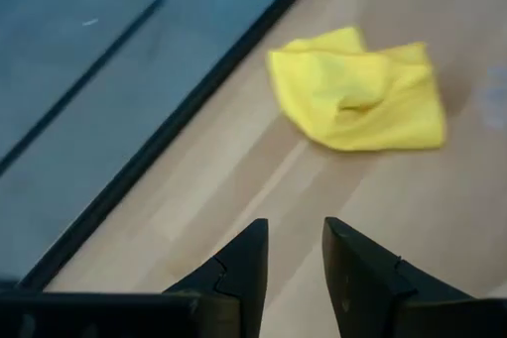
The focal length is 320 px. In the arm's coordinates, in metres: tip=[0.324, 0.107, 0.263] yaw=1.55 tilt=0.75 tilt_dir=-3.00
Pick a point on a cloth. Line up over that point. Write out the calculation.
Cloth: at (360, 88)
Going straight down, the gripper lands at: (313, 287)
Gap right in the image ≈ 0.070 m
Gap up in the image ≈ 0.233 m
Image right, in the arm's axes = (cos(yaw), sin(yaw)) = (cos(1.55), sin(1.55)) = (0.021, 1.000)
Image up, in the arm's axes = (-sin(yaw), cos(yaw)) = (-1.000, 0.021)
Move = gap right · image right + gap up · image up = 0.070 · (0.021, 1.000) + 0.233 · (-1.000, 0.021) = (-0.232, 0.075) m
Goal = tip + move = (0.324, 0.107) + (-0.232, 0.075) = (0.092, 0.182) m
Length of the move = √((-0.232)² + 0.075²) = 0.244 m
Lined up before the move (within 0.02 m)? 0.244 ≥ 0.02, so no
